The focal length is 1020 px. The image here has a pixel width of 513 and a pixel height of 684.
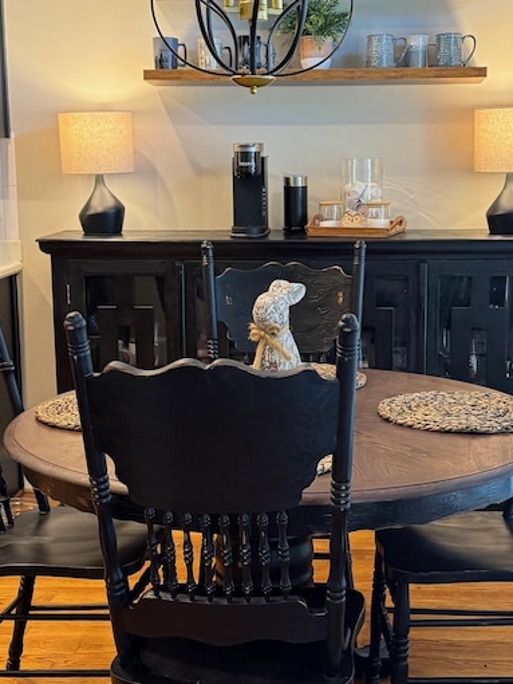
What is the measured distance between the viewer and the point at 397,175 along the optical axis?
162 inches

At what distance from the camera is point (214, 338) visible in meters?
3.00

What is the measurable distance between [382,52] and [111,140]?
1.09 m

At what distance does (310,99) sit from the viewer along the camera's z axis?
4097 mm

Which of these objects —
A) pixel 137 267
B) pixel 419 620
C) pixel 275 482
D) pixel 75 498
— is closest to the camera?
pixel 275 482

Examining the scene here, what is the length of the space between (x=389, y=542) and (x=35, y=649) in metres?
1.18

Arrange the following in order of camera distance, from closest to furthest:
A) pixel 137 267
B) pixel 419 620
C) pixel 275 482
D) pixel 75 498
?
pixel 275 482 < pixel 75 498 < pixel 419 620 < pixel 137 267

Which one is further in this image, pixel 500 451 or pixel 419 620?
pixel 419 620

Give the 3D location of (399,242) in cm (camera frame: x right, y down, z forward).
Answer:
(52, -36, 367)

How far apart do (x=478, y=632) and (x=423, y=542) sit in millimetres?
775

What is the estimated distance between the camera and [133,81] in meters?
4.15

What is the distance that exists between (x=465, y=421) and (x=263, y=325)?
0.52 metres

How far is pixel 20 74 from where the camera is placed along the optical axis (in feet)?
13.7

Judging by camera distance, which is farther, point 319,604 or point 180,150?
point 180,150

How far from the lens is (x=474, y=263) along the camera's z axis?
370cm

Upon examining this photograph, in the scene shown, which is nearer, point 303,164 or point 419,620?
point 419,620

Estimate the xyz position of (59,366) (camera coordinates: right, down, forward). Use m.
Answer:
(-0.75, 0.10, 3.91)

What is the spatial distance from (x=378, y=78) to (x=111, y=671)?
2667mm

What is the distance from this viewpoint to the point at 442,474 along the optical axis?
1.96 metres

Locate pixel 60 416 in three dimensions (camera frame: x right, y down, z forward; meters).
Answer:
(-0.46, 0.17, 2.39)

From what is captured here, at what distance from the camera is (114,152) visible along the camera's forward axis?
154 inches

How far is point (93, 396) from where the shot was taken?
5.51 feet

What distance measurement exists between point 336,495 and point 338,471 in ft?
0.17
